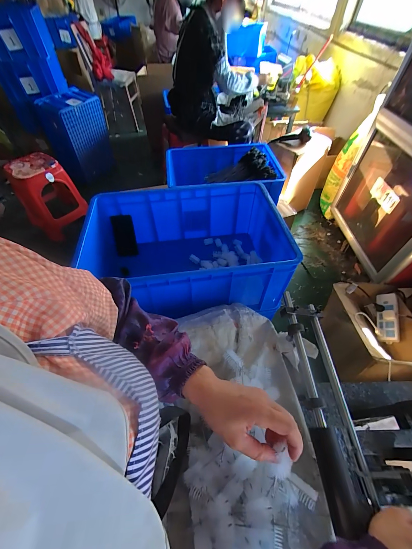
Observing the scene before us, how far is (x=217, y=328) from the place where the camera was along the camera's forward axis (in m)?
0.561

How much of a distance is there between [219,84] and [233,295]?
1.542 meters

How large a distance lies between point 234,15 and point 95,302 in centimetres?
226.7

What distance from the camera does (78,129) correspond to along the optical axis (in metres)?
2.054

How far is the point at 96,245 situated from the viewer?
3.008 feet

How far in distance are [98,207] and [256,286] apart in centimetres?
62.9

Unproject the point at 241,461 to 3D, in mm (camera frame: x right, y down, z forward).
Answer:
(55, 294, 362)

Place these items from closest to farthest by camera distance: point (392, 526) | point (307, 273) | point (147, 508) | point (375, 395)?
point (147, 508) → point (392, 526) → point (375, 395) → point (307, 273)

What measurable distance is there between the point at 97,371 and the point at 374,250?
59.25 inches

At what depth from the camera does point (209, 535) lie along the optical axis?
343 mm

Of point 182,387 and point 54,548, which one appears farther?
point 182,387

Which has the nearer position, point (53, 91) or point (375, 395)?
point (375, 395)

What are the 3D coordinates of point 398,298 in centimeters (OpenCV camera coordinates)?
(90.3, 11.2, 108.1)

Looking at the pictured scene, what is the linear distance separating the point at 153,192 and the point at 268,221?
0.434 m

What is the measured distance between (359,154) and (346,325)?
40.55 inches

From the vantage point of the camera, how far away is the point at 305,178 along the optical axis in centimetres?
174.4

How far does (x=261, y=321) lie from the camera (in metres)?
0.632

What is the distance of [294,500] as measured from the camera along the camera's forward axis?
0.372 metres

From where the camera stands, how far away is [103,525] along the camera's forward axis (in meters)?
0.137

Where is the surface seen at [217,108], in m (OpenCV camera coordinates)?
(0.083, -1.167, 1.617)

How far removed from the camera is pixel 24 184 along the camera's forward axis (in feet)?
4.962

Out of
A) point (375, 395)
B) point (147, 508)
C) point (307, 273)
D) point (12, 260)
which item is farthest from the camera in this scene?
point (307, 273)

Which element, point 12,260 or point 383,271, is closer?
point 12,260
